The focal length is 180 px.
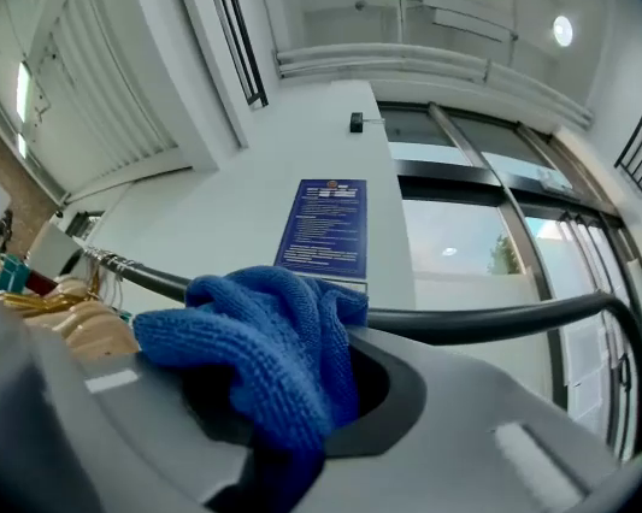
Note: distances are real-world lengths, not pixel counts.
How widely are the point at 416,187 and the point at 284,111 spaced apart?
135.1 centimetres

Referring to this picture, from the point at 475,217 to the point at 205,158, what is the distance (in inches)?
71.83

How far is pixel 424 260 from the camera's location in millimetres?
921

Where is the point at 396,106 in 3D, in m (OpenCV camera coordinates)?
(1.128, -2.108, 1.994)

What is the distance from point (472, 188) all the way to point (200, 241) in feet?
5.564

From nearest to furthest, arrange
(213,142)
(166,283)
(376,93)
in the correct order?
(166,283) → (213,142) → (376,93)

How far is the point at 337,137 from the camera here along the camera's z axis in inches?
37.48

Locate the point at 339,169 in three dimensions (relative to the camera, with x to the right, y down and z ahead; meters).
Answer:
(0.089, -0.409, 0.792)

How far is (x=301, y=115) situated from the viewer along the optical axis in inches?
48.98

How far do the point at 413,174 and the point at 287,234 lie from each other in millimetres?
980

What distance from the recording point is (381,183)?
716 millimetres

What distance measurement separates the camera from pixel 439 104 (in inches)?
72.74

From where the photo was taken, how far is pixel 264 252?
0.620 meters

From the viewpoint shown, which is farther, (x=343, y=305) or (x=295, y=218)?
(x=295, y=218)

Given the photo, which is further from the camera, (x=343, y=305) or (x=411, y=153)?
(x=411, y=153)

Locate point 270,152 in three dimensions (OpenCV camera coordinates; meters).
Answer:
(-0.308, -0.634, 0.974)

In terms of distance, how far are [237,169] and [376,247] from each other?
35.71 inches

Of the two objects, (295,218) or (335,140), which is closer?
(295,218)

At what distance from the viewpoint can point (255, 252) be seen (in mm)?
625

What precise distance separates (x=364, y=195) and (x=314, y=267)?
358 millimetres

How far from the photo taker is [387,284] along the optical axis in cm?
51.4

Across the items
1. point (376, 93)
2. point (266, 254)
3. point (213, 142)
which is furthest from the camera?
point (376, 93)

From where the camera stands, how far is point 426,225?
3.387 feet
